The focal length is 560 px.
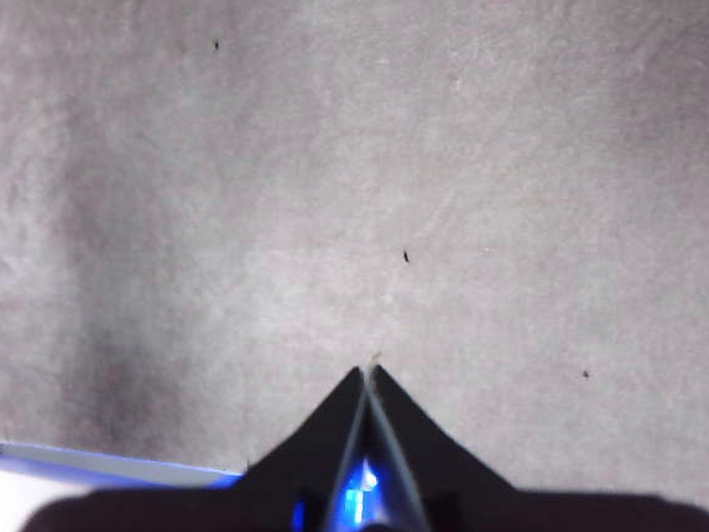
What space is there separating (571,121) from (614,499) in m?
0.235

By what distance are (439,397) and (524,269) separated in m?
0.082

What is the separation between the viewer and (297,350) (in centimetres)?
32.9

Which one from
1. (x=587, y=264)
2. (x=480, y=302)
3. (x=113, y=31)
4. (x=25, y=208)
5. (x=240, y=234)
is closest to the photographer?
(x=587, y=264)

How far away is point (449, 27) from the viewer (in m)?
0.279

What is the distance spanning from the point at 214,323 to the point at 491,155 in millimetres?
196

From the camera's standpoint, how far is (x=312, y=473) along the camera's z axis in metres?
0.083

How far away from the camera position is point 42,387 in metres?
0.418

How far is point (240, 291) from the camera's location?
34.2cm

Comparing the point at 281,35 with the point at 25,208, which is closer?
the point at 281,35

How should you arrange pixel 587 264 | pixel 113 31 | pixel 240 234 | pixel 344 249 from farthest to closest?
pixel 113 31 → pixel 240 234 → pixel 344 249 → pixel 587 264

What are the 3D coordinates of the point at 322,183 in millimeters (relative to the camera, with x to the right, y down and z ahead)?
(-18, -46, 314)

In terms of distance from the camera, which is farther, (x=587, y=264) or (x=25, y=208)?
(x=25, y=208)

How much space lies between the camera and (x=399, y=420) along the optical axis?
0.100 metres

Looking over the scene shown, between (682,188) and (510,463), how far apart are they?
0.509ft

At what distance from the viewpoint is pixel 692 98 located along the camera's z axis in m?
0.240

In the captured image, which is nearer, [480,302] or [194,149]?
[480,302]

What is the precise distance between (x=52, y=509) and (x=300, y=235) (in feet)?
0.884

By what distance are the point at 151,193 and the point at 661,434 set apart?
31.8 centimetres

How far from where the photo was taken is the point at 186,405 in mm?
366

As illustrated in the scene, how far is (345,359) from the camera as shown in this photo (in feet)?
1.040

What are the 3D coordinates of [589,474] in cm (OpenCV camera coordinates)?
(11.4, 10.1, 26.8)

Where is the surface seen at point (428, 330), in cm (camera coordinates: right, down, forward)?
(4.0, 3.5, 29.6)
